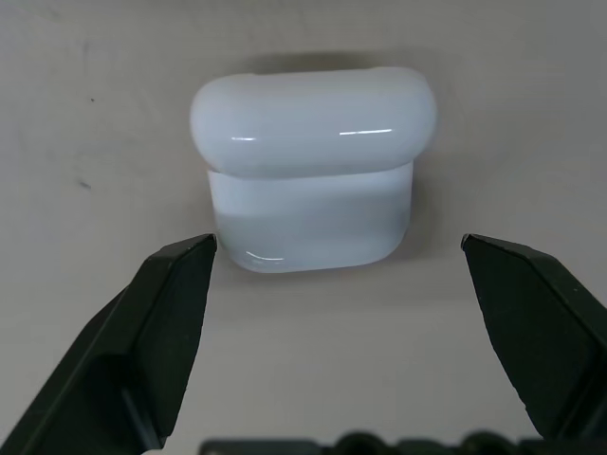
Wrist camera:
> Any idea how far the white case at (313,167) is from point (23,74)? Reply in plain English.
In the real scene, the white case at (313,167) and point (23,74) are separated by 7.3 cm, point to point.
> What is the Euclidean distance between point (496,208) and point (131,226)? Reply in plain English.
Point (496,208) and point (131,226) are 10.5 cm apart.
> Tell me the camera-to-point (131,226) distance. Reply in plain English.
The camera is separated from point (131,226) by 10.5 cm.
